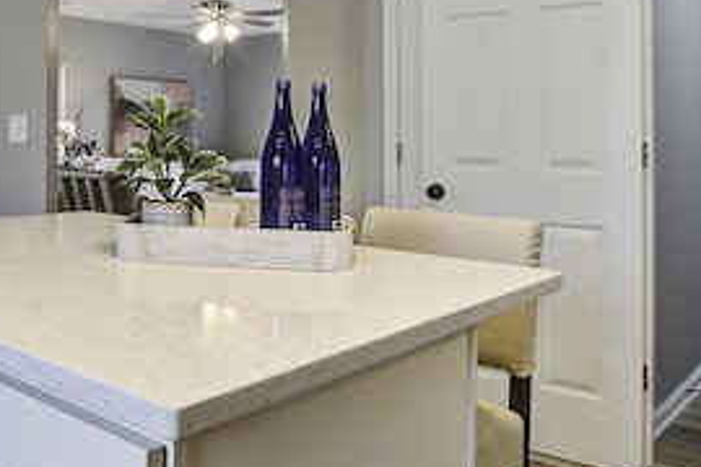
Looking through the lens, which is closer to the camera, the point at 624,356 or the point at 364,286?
the point at 364,286

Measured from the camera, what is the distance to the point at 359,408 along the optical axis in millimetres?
1037

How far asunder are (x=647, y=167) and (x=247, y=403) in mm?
2357

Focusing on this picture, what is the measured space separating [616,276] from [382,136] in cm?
100

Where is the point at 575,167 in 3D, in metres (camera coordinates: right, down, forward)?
(0.74, -0.25, 2.92)

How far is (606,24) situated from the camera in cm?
281

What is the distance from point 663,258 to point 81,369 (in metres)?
3.11

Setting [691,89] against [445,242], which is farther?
[691,89]

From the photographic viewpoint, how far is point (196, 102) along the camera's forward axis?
926cm

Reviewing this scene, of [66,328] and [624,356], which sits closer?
[66,328]

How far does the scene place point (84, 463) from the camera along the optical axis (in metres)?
0.80

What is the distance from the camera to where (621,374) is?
296 centimetres

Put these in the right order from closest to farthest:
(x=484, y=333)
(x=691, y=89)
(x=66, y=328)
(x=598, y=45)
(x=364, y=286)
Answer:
(x=66, y=328) → (x=364, y=286) → (x=484, y=333) → (x=598, y=45) → (x=691, y=89)

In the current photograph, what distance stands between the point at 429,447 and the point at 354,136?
235cm

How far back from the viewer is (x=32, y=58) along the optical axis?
10.3 feet

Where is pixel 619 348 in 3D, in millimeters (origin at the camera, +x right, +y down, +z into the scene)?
(846, 358, 2944)

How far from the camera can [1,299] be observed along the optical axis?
1073mm

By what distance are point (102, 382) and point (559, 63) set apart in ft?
8.05

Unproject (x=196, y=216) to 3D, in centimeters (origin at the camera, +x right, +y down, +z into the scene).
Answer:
(-33, -4, 166)

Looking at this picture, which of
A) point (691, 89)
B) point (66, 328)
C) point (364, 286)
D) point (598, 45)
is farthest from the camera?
point (691, 89)

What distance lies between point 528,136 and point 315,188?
5.48ft

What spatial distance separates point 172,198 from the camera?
153 centimetres

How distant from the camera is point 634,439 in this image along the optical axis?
117 inches
